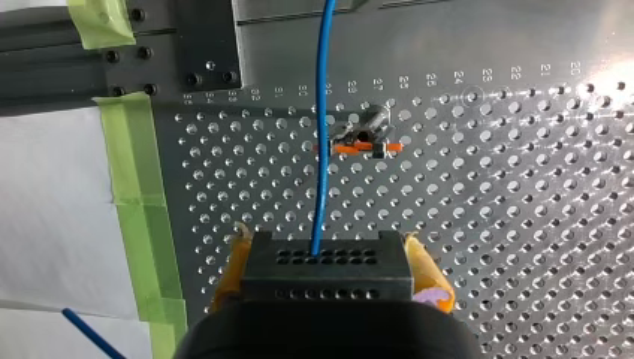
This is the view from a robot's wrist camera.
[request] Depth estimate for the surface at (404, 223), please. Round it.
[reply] roughly 37 centimetres
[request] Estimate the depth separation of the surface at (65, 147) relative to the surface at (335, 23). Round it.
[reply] roughly 7 centimetres
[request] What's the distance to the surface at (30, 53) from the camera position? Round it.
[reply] roughly 40 centimetres
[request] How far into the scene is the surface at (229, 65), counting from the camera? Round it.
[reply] roughly 36 centimetres
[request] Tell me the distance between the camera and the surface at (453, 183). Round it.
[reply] roughly 36 centimetres
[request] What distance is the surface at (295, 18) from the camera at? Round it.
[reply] roughly 35 centimetres
